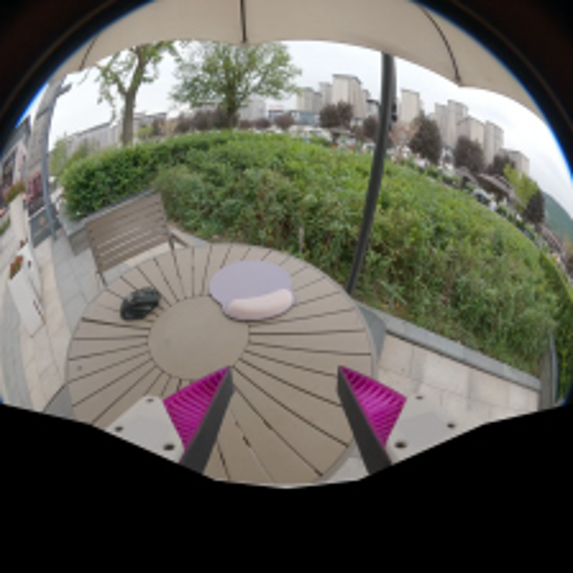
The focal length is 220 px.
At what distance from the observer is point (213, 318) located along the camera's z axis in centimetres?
50.9

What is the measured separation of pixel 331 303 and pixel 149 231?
1.028m

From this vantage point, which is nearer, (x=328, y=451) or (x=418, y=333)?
(x=328, y=451)

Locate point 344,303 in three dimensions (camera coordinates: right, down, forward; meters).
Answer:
(0.153, 0.047, 0.587)

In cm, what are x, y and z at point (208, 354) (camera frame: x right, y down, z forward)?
(-16.2, 14.2, 43.0)

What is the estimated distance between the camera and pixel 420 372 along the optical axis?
1244 mm

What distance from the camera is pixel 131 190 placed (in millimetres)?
2604

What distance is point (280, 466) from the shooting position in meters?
0.266

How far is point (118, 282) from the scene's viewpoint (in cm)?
56.5

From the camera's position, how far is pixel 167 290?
56.7 cm

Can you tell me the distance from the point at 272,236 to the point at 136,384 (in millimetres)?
1836

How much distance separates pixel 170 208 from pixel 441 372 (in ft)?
10.991

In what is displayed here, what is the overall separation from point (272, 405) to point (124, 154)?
3.679 meters

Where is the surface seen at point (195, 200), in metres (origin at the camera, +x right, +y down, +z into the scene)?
(-1.034, -0.962, 2.265)

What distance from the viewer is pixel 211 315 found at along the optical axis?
51.2 cm

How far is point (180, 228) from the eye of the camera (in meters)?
2.466

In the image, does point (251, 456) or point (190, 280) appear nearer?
point (251, 456)

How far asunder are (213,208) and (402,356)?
2388 mm

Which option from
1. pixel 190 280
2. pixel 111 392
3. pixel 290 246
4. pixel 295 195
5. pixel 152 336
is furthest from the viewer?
pixel 290 246

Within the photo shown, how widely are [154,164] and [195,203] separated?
1552 millimetres

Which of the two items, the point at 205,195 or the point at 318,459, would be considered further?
the point at 205,195

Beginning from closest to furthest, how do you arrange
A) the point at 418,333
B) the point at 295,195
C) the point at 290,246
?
the point at 418,333 → the point at 295,195 → the point at 290,246

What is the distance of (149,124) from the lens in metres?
3.378
